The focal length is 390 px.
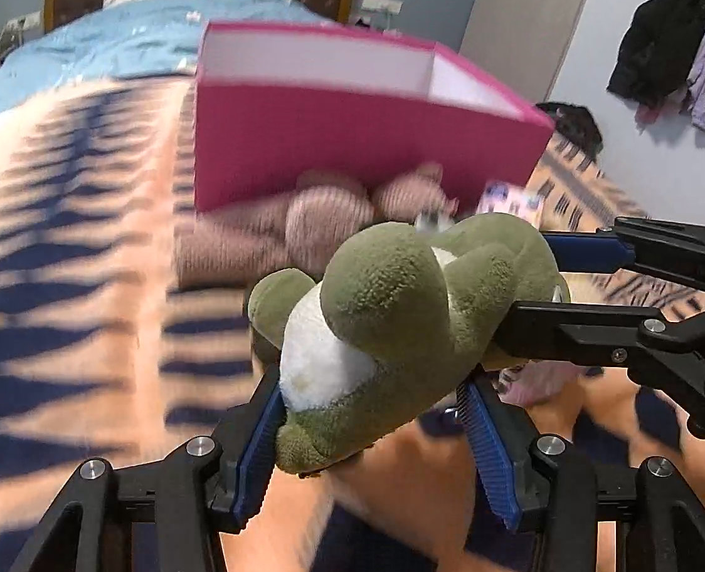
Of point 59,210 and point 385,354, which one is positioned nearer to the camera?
point 385,354

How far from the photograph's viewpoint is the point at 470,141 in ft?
0.884

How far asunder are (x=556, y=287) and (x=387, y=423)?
77 millimetres

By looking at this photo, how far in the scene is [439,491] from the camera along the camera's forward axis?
17.4cm

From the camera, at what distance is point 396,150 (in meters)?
0.254

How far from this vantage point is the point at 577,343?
3.77 inches

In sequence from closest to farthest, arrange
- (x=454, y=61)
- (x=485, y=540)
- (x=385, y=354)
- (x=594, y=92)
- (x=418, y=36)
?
(x=385, y=354) → (x=485, y=540) → (x=454, y=61) → (x=594, y=92) → (x=418, y=36)

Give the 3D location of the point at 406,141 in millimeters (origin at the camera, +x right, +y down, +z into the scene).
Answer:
(37, -100, 251)

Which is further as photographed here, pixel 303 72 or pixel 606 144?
pixel 606 144

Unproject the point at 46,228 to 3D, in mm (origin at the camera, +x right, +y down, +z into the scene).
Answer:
(-246, -43, 234)

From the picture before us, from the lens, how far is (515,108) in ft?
1.076

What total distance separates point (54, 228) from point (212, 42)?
0.255 m

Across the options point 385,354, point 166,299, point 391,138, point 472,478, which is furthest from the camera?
point 391,138

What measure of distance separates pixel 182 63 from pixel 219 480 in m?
0.953

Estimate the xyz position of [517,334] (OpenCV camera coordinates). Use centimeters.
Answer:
(4.8, 1.5, 10.5)

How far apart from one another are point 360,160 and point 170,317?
0.159m

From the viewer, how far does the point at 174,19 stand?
1.155 meters

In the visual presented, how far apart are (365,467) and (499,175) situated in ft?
0.844

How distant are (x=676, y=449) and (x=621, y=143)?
1.657 m

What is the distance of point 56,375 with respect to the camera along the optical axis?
6.56 inches

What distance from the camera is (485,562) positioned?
14.7 cm

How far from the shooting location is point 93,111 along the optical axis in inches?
14.88

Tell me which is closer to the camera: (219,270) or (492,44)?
(219,270)
